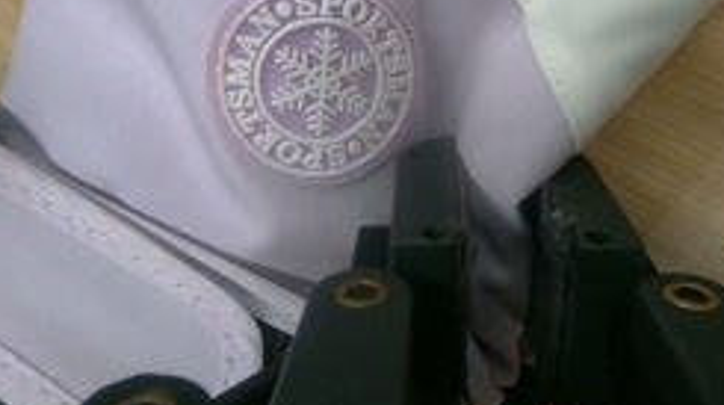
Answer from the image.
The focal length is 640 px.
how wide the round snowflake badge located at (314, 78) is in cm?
2.5cm
